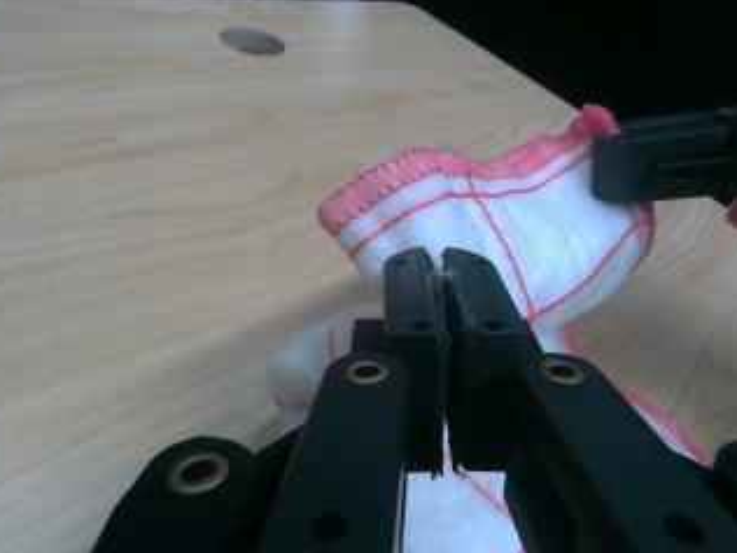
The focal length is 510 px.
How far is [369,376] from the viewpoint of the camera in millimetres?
73

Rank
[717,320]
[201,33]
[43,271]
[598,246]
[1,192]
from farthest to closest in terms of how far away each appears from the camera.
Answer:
[201,33] → [717,320] → [1,192] → [43,271] → [598,246]

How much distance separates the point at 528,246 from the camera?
0.484 feet

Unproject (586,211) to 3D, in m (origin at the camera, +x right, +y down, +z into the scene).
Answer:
(0.073, -0.022, 0.166)

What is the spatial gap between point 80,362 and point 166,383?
0.03 m

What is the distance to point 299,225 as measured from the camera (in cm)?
25.3

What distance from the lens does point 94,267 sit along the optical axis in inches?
8.07

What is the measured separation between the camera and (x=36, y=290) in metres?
0.19

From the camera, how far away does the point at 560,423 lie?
0.06 metres

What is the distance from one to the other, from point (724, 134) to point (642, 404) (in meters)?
0.12

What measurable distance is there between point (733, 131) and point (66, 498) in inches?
9.10

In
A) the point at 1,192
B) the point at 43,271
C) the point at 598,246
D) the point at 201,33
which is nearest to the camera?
the point at 598,246

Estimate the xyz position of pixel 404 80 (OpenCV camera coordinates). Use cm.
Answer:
(3.0, -16.2, 41.4)

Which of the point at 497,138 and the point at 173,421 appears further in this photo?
the point at 497,138

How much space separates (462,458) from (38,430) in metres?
0.14

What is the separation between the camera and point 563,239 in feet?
0.51

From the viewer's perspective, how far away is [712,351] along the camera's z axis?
0.863 ft

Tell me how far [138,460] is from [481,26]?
586mm

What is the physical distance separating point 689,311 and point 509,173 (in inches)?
7.70

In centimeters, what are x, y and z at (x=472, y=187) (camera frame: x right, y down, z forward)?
(2.9, -2.5, 13.9)

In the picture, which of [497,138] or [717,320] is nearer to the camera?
[717,320]

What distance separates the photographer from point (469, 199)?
0.446 feet

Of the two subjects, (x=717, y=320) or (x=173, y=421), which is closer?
(x=173, y=421)
